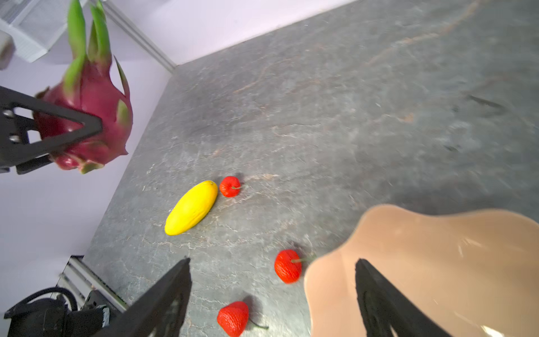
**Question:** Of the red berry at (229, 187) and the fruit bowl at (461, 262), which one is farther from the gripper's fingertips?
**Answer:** The red berry

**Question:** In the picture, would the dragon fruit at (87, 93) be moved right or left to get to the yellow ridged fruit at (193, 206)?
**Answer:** Right

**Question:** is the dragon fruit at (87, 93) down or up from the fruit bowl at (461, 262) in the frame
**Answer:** Up

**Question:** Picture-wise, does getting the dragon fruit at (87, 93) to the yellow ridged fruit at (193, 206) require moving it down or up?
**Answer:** Down

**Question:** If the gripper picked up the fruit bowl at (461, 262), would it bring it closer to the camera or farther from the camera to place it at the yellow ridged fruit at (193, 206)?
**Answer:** Farther

